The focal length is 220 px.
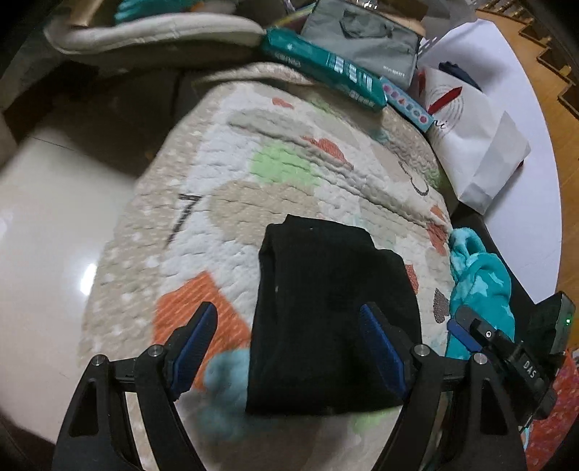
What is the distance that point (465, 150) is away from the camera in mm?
445

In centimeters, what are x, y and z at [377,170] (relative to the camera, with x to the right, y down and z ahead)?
(18.1, -15.0, 41.0)

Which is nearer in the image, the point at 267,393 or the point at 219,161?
the point at 267,393

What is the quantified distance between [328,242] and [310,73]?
430 mm

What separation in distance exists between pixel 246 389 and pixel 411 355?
137mm

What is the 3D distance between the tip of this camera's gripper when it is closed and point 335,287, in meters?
0.048

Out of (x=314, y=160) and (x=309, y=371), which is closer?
(x=309, y=371)

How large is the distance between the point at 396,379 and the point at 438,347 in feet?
1.155

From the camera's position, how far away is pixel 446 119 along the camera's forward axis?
1.507 ft

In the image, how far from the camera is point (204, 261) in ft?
0.602

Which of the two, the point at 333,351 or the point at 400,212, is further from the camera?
the point at 400,212

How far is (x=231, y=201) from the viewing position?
219mm

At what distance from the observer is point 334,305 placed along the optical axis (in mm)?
158

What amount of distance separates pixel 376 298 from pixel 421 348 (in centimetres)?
11.4

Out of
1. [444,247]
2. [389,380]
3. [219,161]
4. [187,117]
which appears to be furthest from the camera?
[444,247]

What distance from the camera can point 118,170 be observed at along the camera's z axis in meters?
0.498

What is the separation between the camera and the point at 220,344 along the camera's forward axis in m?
0.158

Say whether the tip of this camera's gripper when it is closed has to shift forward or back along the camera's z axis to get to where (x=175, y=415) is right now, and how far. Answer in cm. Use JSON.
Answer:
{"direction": "back", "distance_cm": 8.6}

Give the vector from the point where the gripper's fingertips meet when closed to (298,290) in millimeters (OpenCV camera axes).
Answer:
(7, -4, 19)

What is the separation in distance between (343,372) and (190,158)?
10.31 inches

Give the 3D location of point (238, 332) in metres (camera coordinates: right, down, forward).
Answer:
(-0.041, 0.072, 0.170)

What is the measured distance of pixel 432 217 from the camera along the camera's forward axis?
402 mm

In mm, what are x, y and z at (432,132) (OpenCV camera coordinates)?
(447, -348, 525)

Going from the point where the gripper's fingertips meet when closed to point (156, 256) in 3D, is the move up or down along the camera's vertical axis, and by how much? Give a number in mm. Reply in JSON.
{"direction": "up", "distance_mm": 24}

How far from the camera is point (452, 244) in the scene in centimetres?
43.8

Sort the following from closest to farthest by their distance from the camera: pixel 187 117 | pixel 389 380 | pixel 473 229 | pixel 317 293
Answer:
pixel 389 380, pixel 317 293, pixel 187 117, pixel 473 229

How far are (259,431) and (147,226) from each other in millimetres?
211
